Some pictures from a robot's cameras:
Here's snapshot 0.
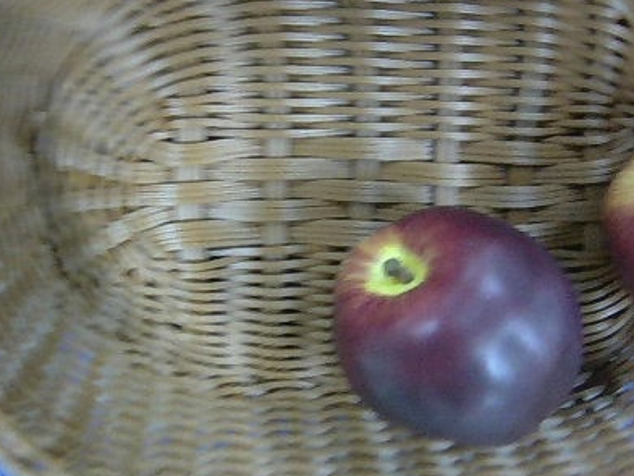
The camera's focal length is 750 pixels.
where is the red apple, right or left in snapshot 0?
Right.
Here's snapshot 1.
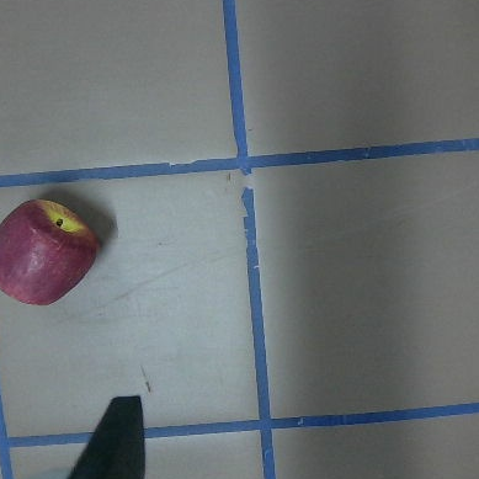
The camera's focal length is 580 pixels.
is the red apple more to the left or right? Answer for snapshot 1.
Left.
